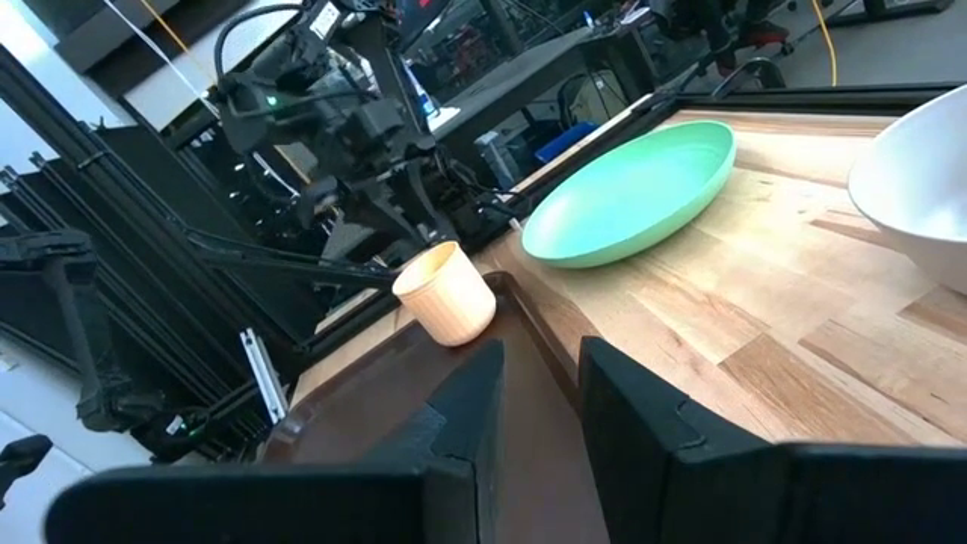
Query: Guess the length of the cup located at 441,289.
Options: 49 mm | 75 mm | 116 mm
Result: 116 mm
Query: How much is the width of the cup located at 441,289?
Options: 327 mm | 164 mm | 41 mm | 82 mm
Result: 82 mm
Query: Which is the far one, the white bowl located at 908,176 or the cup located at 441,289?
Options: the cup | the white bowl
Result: the cup
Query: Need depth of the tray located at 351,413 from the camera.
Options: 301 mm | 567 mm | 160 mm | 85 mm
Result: 567 mm
